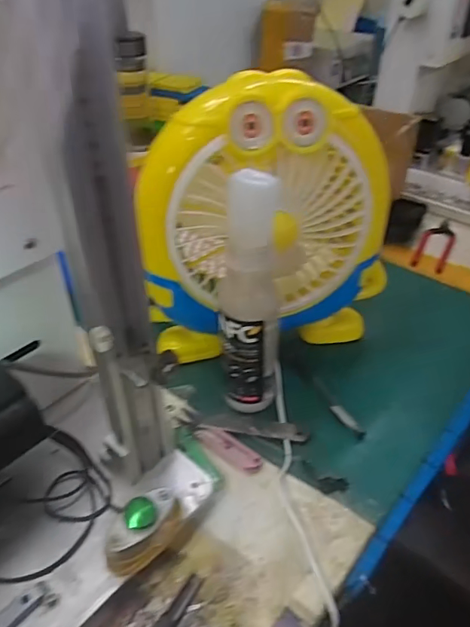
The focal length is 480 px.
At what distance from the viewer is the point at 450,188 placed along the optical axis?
2.654ft

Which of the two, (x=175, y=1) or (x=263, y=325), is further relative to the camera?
(x=175, y=1)

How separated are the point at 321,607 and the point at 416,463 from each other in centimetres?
14.5

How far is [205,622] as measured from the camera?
32.8cm

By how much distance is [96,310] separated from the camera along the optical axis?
28.5 centimetres

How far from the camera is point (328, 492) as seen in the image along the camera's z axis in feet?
1.28

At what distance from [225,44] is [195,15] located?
0.304 feet

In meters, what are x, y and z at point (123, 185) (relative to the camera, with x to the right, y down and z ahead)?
(-0.059, -0.069, 0.258)

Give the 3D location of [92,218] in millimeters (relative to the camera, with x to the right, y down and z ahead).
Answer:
(-75, -49, 253)

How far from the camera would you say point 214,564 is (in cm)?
36.0

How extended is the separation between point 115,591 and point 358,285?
0.35 meters

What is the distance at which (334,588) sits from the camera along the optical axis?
1.099 feet

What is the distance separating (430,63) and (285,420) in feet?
2.07

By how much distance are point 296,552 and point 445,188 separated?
2.211 ft

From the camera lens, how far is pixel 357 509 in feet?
1.25

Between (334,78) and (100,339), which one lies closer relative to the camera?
(100,339)

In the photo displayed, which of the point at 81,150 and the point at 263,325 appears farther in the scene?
the point at 263,325

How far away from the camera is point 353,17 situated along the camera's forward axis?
131.9 cm

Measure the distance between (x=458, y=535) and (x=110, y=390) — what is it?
0.98 metres

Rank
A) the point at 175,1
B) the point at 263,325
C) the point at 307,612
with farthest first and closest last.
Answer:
the point at 175,1, the point at 263,325, the point at 307,612

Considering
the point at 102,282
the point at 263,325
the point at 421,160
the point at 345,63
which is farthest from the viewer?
the point at 345,63

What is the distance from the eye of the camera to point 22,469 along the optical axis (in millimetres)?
399

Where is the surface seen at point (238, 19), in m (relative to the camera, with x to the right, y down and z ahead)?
(0.008, -0.696, 1.145)
